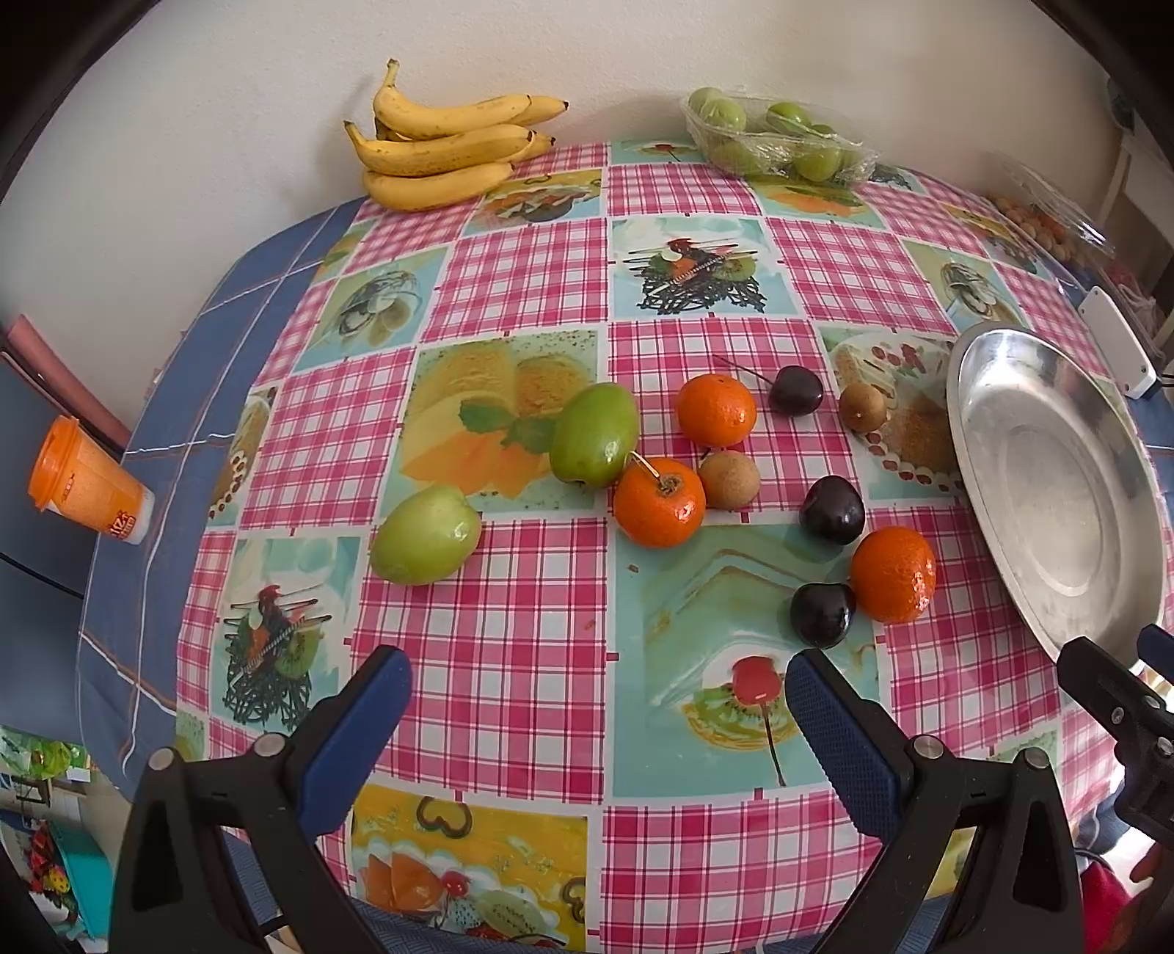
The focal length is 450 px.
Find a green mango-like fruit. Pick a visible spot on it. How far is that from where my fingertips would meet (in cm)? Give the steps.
Where the fingertips would meet: at (594, 634), depth ~ 13.1 cm
Green mango-like fruit: at (596, 428), depth ~ 18.5 cm
Ahead = object depth - fingertip depth = 18.5 - 13.1 = 5.4 cm
Right of the fingertips ~ 0.1 cm
Down from the fingertips ~ -7.1 cm
Total distance = sqrt(ahead**2 + right**2 + down**2) = sqrt(5.4**2 + 0.1**2 + (-7.1)**2) = 8.9 cm
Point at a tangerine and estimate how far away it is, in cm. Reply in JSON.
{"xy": [894, 568], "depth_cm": 14.4}
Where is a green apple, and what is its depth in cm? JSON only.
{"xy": [430, 534], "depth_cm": 17.4}
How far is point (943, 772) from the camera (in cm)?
5.3
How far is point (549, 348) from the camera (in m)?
0.246
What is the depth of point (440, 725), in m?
0.172
